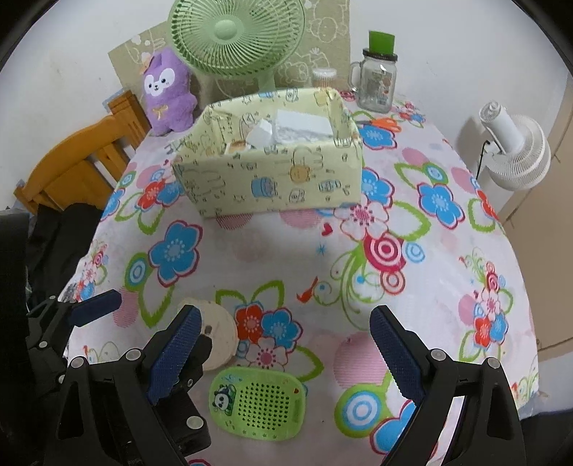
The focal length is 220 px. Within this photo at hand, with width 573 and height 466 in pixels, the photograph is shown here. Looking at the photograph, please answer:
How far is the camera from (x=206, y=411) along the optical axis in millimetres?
158

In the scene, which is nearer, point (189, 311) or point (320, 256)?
point (189, 311)

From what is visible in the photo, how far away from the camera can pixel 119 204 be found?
0.342 metres

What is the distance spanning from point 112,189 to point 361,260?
0.904m

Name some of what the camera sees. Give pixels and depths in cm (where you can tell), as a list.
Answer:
- disc [218, 335]: 19.6 cm
- white fan [515, 150]
- green fan [232, 38]
- green lid [381, 43]
- panda [258, 404]: 15.6 cm
- purple plush toy [167, 96]: 37.8 cm

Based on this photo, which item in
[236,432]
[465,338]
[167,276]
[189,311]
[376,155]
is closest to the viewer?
[189,311]

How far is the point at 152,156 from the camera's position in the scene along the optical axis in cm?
40.9

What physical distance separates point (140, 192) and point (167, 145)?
11.5 centimetres

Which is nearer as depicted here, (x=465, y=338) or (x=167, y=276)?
(x=465, y=338)

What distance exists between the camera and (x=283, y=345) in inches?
7.62

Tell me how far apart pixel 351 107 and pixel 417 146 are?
178 millimetres

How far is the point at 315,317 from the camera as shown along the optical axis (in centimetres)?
20.6

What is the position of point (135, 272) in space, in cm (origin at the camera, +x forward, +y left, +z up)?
(25.5, 20.9, -5.1)

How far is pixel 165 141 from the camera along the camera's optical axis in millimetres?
438

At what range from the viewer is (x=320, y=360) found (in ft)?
0.597

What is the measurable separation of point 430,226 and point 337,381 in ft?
0.709

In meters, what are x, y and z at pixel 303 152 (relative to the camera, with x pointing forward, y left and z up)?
(0.198, -0.016, 0.074)

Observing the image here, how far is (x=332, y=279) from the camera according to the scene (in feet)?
0.740
